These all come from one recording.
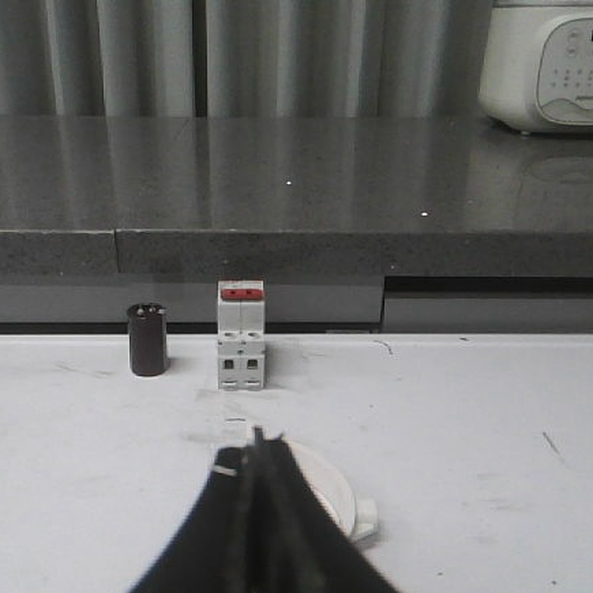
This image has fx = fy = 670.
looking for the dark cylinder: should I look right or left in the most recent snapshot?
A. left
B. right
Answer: A
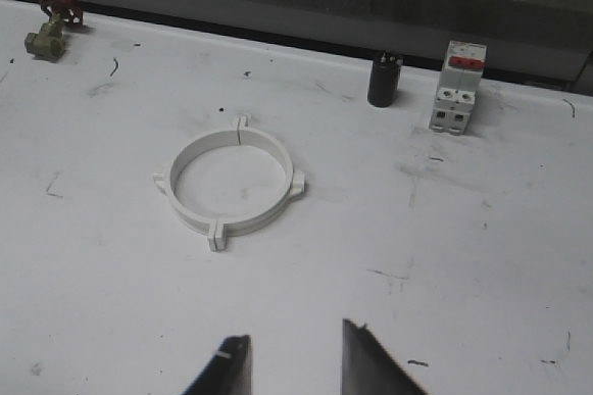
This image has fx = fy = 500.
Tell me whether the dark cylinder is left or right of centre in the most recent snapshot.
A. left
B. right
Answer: B
